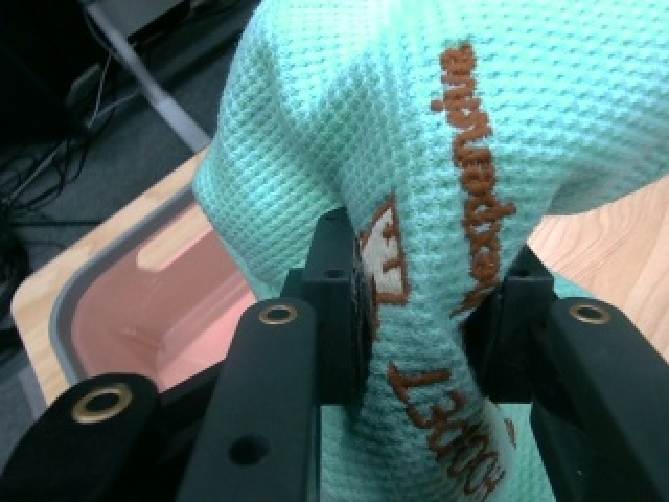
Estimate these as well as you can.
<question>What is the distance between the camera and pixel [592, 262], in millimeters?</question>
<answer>284 mm.</answer>
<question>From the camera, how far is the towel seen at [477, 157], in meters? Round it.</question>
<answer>0.07 m.</answer>
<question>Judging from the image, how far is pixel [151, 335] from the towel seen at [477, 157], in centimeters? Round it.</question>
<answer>31 cm.</answer>
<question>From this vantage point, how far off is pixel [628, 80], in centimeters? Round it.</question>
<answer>7 cm.</answer>
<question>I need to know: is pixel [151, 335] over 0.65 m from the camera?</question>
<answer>No.</answer>
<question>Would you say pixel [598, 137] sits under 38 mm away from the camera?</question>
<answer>No.</answer>
